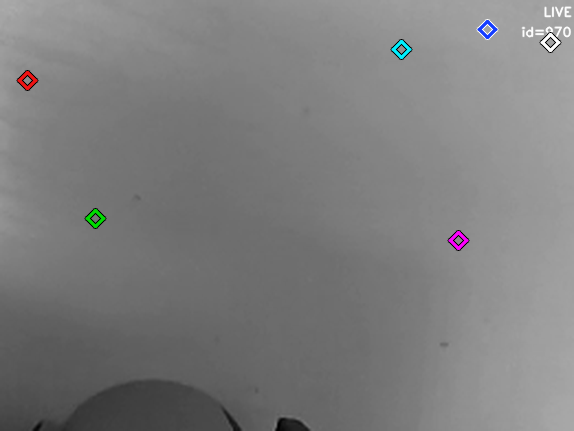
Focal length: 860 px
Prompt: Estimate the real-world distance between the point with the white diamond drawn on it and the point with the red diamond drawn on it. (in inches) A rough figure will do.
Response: ~4 inches.

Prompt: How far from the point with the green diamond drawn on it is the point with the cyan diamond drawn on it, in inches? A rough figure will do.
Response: ~2 inches.

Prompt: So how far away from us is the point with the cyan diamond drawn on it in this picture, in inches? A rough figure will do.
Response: ~6 inches.

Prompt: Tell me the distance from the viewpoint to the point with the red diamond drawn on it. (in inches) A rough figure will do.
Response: ~6 inches.

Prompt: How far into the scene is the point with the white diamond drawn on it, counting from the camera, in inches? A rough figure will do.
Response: ~6 inches.

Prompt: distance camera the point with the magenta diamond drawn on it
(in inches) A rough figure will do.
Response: ~6 inches.

